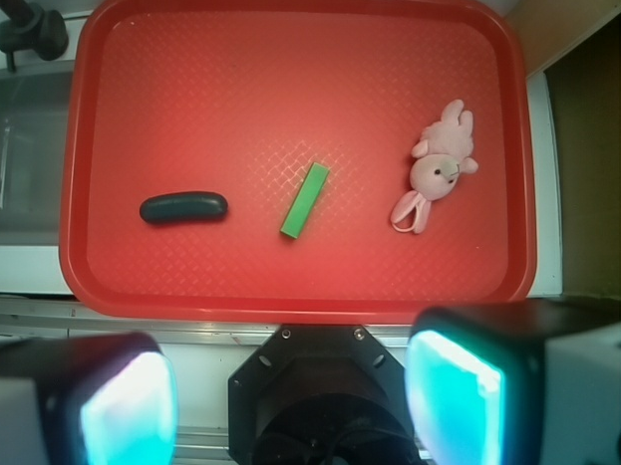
(1) So how far away from us is the red tray at (287,302) in this picture?
Solution: About 0.271 m
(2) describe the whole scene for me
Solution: a red tray seen from above holds a dark rounded oblong object, a green rectangular stick and a pink stuffed bunny. the gripper pokes in from the bottom, with a bright cyan glow on its two fingers. there's a bit of what looks like a metal sink on the left and a wooden surface at the top right.
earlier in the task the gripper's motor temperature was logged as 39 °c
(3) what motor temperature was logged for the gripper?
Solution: 39 °c
(4) I'd like the distance from the camera to the point at (304,199).
Solution: About 0.256 m
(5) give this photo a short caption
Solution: three small items on a red tray
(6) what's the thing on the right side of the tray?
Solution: it's a small pink plush bunny with long ears.
(7) At what distance from the camera does the plastic pickle at (182,208) appear?
Solution: About 0.254 m
